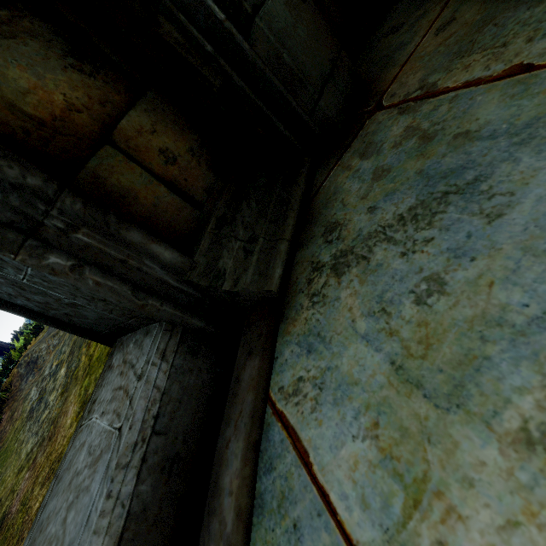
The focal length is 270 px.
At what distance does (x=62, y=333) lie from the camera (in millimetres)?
6012

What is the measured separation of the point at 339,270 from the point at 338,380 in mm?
332

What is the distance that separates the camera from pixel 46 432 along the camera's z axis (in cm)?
326

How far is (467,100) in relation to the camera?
811mm

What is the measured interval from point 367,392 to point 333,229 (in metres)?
0.56

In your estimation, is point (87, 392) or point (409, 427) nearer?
point (409, 427)

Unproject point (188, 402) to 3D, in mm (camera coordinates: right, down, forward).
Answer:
(-270, 416, 878)

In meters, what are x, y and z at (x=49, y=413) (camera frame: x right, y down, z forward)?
(-2.93, 1.84, 3.58)

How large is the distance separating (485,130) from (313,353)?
0.74 m

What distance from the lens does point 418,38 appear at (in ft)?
3.92

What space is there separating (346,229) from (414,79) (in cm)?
69

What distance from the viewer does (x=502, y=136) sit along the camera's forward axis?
0.67 meters

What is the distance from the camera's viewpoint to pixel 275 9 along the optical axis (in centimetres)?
99

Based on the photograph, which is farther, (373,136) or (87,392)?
(87,392)

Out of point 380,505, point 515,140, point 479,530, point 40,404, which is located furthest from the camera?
point 40,404

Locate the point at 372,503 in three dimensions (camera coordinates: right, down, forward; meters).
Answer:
(0.18, 0.42, 0.50)

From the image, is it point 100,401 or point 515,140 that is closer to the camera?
point 515,140

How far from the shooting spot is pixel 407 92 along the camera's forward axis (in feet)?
3.47

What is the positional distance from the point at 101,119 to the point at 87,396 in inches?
111

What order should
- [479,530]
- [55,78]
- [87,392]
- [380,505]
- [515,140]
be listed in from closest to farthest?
[479,530] < [380,505] < [515,140] < [55,78] < [87,392]

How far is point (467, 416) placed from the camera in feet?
1.51

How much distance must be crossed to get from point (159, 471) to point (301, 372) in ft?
1.54

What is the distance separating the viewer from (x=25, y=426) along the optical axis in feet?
13.6
